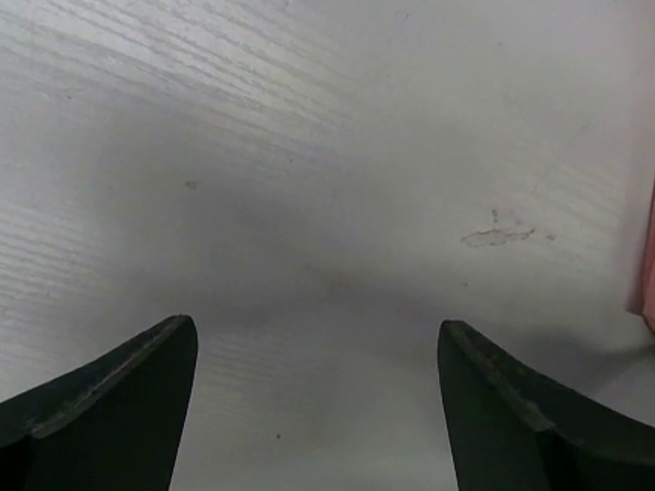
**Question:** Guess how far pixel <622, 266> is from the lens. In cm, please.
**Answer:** 23.3

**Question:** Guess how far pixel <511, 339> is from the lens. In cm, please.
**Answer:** 22.6

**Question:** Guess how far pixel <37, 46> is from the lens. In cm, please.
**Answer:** 16.5

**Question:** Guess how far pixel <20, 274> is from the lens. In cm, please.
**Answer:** 17.5

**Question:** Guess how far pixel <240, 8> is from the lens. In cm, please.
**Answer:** 17.7

